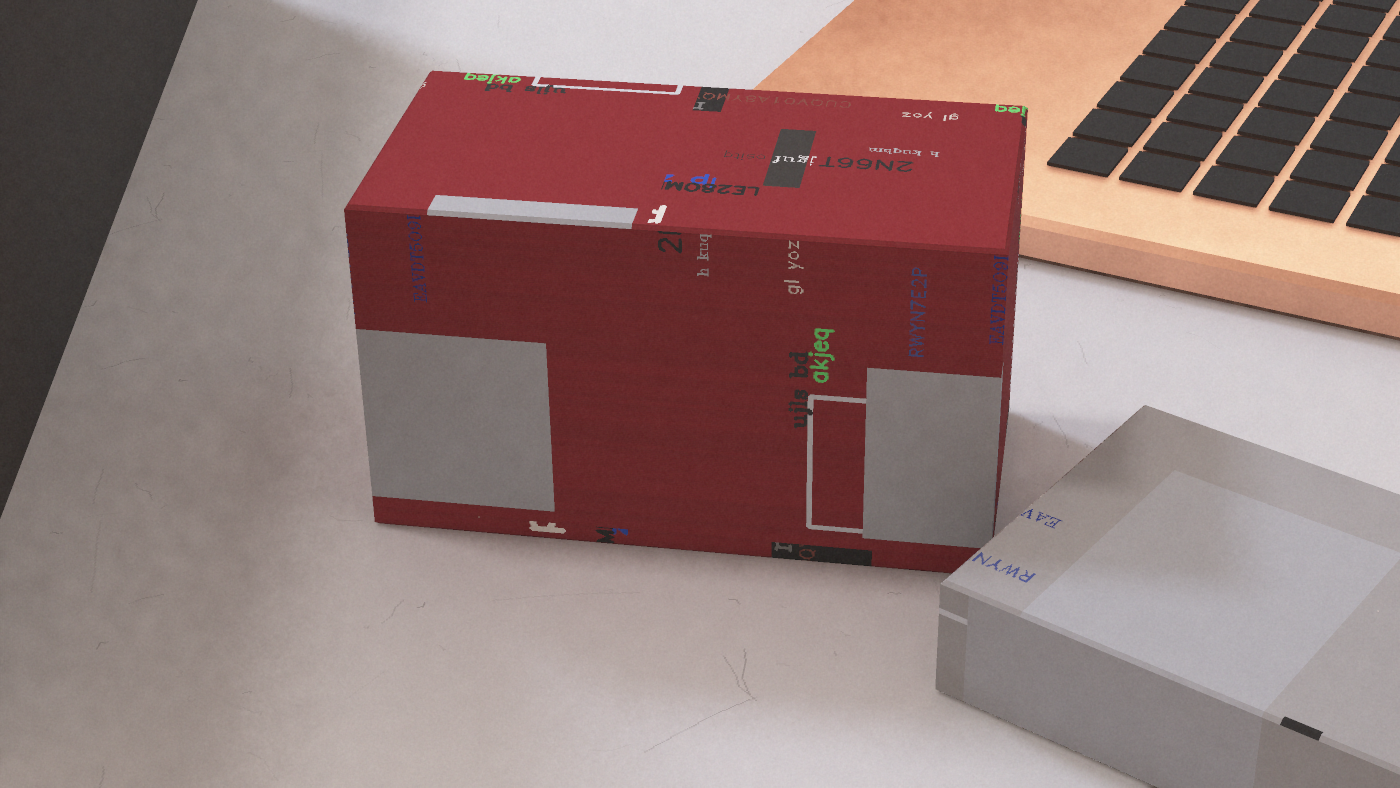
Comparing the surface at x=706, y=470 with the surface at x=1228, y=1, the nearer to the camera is the surface at x=706, y=470.
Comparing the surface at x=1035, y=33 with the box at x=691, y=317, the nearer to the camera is the box at x=691, y=317.
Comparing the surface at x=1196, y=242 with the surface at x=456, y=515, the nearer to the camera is the surface at x=456, y=515.
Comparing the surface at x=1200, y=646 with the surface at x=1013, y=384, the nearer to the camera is the surface at x=1200, y=646.
